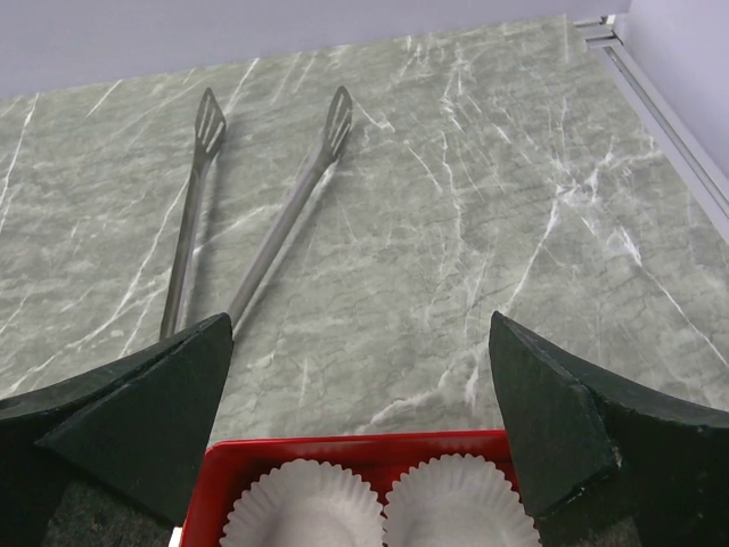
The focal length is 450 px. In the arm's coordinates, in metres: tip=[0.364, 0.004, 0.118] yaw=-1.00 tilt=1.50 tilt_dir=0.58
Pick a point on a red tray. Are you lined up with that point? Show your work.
Red tray: pixel (234, 464)
Going straight down, the gripper lands at: (390, 428)
Error right in the image ≈ -0.065 m
Error up in the image ≈ -0.027 m
Image right, in the arm's axes = (cos(yaw), sin(yaw)) = (cos(-1.00), sin(-1.00)) = (0.540, -0.841)
Image up, in the arm's axes = (-sin(yaw), cos(yaw)) = (0.841, 0.540)
Move = error right × image right + error up × image up = -0.065 × (0.540, -0.841) + (-0.027) × (0.841, 0.540) = (-0.058, 0.040) m
Goal = tip + move = (0.364, 0.004) + (-0.058, 0.040) = (0.306, 0.044) m
Distance to move = √((-0.058)² + 0.040²) = 0.070 m
Lined up (within 0.02 m)? 0.070 ≥ 0.02, so no
